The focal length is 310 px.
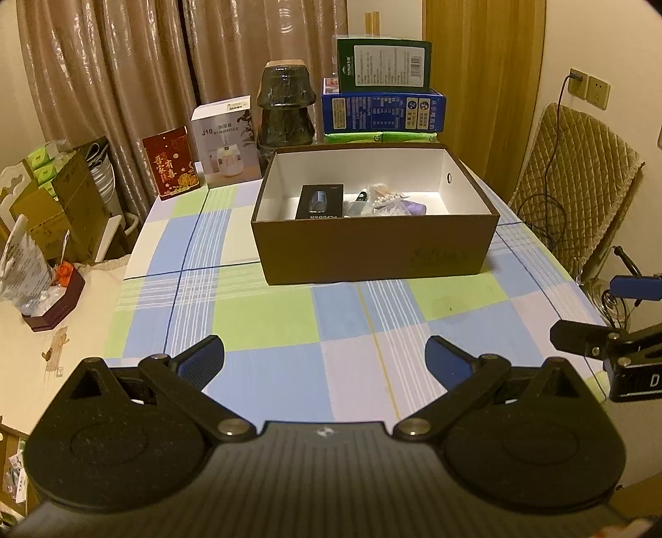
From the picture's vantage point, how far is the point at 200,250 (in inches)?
21.10

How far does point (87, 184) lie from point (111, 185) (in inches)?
9.14

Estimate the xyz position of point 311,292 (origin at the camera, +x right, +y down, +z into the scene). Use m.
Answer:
(-0.019, 0.043, 0.452)

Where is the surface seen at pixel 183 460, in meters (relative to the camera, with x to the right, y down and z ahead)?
(-0.027, 0.038, 0.046)

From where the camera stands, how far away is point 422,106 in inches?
23.65

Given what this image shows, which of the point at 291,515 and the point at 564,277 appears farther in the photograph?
the point at 564,277

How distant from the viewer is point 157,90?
4.175 ft

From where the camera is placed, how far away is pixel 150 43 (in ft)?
3.50

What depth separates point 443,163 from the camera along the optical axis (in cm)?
57.0

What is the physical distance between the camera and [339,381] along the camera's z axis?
345mm

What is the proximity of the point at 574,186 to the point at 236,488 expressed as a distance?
1.08 metres

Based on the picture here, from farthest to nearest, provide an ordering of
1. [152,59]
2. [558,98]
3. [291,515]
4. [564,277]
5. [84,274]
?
[152,59], [84,274], [558,98], [564,277], [291,515]

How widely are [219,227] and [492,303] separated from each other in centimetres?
50.9

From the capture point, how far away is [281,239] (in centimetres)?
40.3

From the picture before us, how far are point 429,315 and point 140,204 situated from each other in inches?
70.20

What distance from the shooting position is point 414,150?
22.00 inches

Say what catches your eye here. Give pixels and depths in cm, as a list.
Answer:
- checked tablecloth (290, 323): 41.3 cm
- red card (171, 164): 61.8 cm
- quilted chair (575, 182): 70.1 cm
- brown open box (372, 248): 41.4 cm
- small black carton (320, 203): 53.7 cm
- white humidifier carton (226, 143): 62.5 cm

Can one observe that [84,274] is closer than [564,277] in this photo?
No
